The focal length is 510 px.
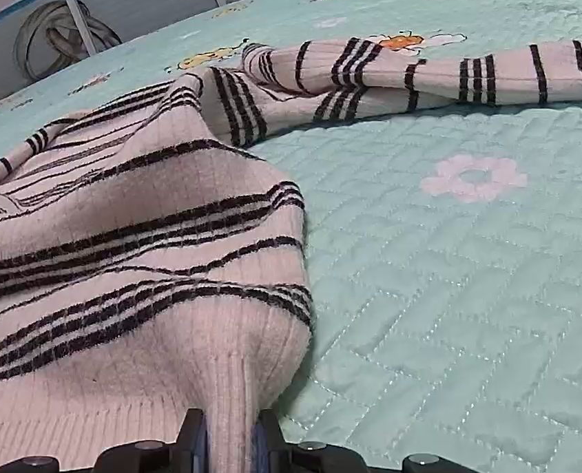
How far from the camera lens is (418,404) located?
5.69 inches

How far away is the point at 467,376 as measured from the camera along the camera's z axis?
148 millimetres

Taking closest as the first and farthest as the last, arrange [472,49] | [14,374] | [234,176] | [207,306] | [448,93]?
1. [207,306]
2. [14,374]
3. [234,176]
4. [448,93]
5. [472,49]

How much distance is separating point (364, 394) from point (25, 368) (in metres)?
0.143

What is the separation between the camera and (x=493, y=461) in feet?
0.391

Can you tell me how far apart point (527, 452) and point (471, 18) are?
22.01 inches

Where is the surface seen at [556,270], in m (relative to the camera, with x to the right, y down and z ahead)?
(0.100, 0.010, 0.175)

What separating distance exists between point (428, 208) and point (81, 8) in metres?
2.443

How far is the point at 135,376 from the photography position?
0.158 meters

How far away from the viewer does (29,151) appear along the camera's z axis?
0.514m

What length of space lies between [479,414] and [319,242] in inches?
4.67

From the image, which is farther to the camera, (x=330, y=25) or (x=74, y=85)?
(x=74, y=85)

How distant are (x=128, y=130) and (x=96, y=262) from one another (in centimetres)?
27.1

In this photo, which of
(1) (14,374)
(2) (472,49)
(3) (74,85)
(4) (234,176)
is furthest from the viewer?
(3) (74,85)

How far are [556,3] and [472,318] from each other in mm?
573

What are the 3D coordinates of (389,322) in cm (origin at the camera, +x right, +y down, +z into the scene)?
(3.5, 3.0, 17.9)

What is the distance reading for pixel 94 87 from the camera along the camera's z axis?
2.881 feet

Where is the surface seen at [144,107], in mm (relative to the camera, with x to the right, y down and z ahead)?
(-154, -142, 529)

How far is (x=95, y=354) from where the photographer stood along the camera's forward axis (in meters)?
0.178

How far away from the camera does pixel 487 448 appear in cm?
12.4

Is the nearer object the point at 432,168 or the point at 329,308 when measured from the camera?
the point at 329,308

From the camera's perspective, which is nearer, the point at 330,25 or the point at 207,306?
the point at 207,306

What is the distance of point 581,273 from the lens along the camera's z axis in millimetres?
170
